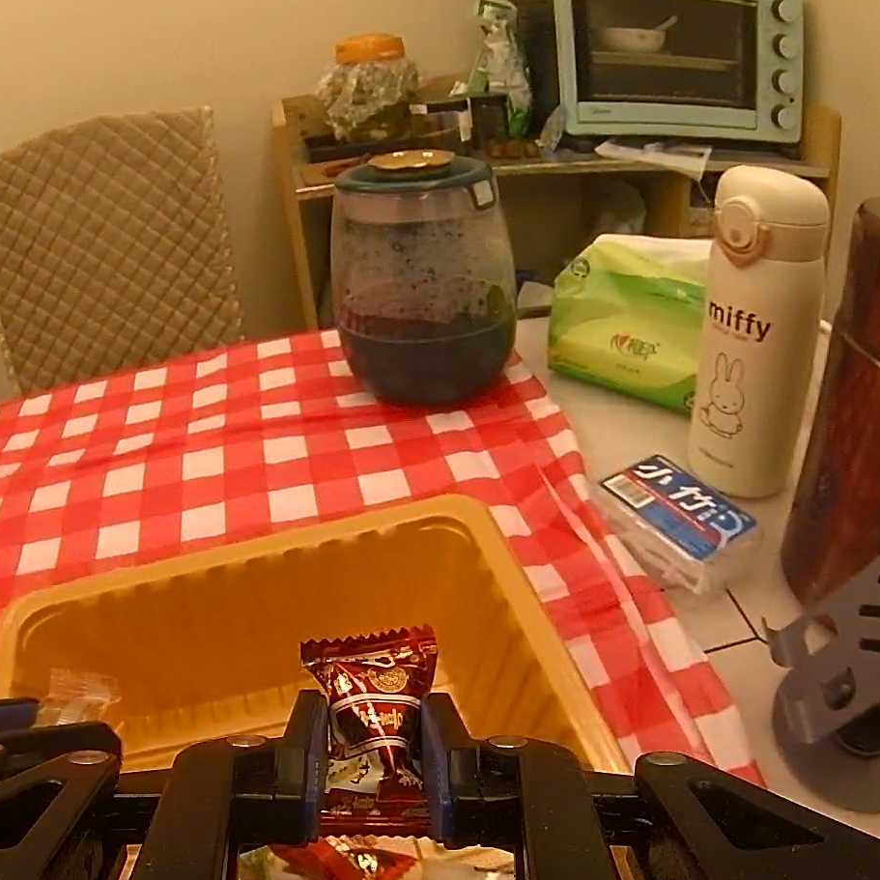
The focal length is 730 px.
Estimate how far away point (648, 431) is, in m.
0.451
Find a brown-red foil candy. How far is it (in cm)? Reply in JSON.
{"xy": [376, 700], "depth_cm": 13.7}
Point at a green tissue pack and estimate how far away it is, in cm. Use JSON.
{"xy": [627, 324], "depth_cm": 46.3}
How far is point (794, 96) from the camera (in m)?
0.876
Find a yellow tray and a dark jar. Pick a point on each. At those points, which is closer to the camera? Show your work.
Yellow tray: at (231, 584), depth ≈ 29.7 cm
Dark jar: at (421, 285), depth ≈ 43.1 cm
Depths: 29.7 < 43.1
Closer to the camera: yellow tray
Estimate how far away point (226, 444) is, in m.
0.480
